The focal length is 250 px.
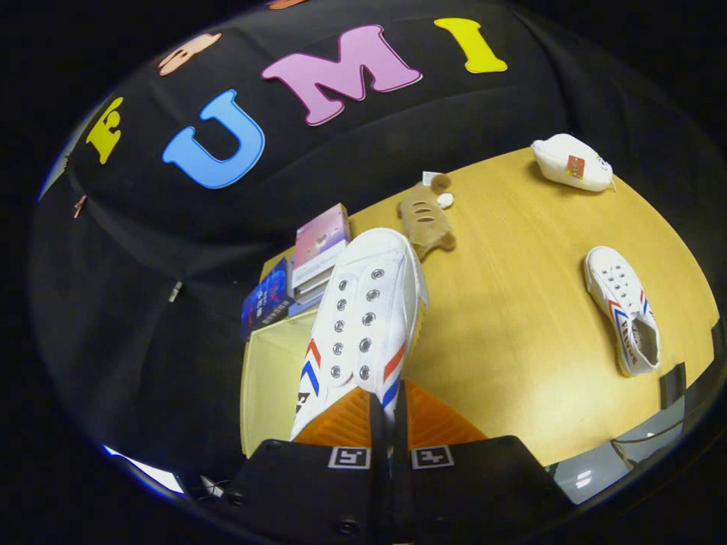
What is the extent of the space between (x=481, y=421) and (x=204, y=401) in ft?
3.285

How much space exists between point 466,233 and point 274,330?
45.0cm

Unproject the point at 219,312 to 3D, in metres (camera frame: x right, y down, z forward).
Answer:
(-0.693, 0.209, 1.029)

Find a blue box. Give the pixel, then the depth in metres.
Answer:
[266,299], 0.658 metres

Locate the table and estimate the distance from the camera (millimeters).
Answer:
(521, 326), 322 millimeters

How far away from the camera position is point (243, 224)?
838 millimetres

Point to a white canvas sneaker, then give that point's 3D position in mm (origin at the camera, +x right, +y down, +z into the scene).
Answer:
[361, 326], at (-2, 37, 145)

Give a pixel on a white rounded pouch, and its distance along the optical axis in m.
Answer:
(572, 163), 0.309 m

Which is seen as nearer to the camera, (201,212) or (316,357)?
(316,357)

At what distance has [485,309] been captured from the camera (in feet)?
1.238

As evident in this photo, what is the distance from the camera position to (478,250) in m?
0.461

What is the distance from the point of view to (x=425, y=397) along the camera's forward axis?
0.367 ft

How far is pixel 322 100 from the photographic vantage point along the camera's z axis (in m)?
0.517

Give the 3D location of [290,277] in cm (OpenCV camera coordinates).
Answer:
(-20.2, 1.4, 66.6)

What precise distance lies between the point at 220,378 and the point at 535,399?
3.585 feet

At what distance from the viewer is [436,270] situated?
1.607 ft

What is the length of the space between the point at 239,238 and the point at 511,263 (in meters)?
0.915

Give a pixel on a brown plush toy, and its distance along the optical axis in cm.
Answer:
(426, 219), 49.9 cm

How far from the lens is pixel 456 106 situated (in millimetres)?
534

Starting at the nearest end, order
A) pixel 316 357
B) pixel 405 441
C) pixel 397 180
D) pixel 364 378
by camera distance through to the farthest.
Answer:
pixel 405 441
pixel 364 378
pixel 316 357
pixel 397 180

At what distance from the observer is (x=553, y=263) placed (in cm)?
34.6

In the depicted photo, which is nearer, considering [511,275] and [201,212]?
[511,275]
